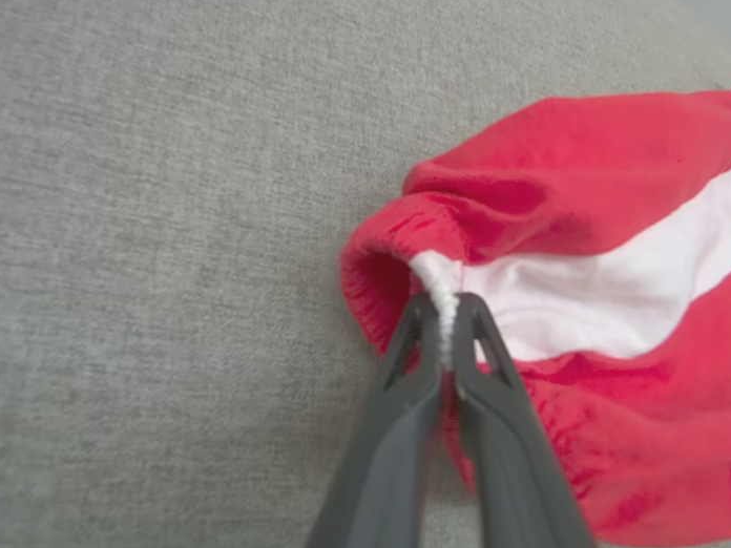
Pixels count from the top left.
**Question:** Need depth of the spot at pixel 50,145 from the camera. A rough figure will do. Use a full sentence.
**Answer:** Seen from the camera, the spot at pixel 50,145 lies at a depth of 12 cm.

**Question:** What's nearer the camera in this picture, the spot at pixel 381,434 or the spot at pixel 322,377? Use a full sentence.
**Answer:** In this photo, of the spot at pixel 381,434 and the spot at pixel 322,377, the one closer to the camera is the spot at pixel 381,434.

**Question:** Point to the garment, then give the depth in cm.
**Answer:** 680,290, 13 cm

